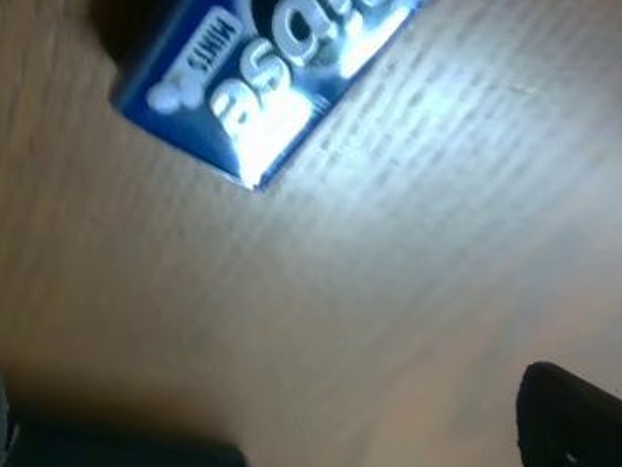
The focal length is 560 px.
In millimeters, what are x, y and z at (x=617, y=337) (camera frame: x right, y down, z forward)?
(118, 40, 228)

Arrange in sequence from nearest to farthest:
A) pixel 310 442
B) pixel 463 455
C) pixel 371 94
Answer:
pixel 371 94 → pixel 310 442 → pixel 463 455

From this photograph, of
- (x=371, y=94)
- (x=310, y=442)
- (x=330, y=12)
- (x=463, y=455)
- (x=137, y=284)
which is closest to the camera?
(x=330, y=12)

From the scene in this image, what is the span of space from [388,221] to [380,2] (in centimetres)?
7.7

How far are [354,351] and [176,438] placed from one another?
0.077 meters

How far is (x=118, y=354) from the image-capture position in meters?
0.177

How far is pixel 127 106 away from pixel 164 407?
13.4cm

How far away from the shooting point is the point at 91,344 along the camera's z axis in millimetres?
171

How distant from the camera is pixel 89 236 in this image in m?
0.145

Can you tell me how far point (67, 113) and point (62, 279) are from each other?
53 millimetres

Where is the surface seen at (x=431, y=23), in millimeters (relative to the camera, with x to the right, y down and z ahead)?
(27, -48, 128)

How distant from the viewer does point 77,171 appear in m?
0.132

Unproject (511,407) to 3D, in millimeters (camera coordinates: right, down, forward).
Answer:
(84, 74, 248)

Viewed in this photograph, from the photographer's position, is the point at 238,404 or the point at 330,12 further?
the point at 238,404

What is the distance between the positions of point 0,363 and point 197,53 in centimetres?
13.0

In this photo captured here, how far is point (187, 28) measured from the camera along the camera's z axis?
0.093 meters

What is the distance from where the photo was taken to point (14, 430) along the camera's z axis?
0.175 meters

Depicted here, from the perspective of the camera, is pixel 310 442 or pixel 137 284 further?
pixel 310 442

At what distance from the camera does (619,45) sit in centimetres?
14.3

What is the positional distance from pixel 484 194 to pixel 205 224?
0.264 ft

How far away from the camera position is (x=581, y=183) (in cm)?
17.1

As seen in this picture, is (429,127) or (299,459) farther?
(299,459)

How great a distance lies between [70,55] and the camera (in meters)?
0.113
